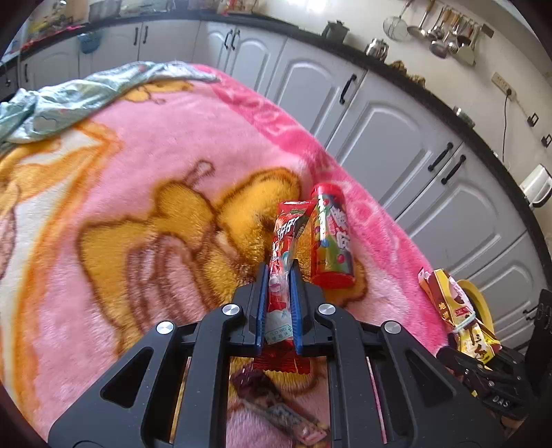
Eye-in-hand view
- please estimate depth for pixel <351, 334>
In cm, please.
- around 6.2cm
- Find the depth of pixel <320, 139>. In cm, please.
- around 81.2cm
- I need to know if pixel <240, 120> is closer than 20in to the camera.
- yes
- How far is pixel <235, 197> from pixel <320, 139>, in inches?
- around 29.0in
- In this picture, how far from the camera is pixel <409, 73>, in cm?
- around 78.3cm
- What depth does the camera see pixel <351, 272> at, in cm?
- around 13.9cm
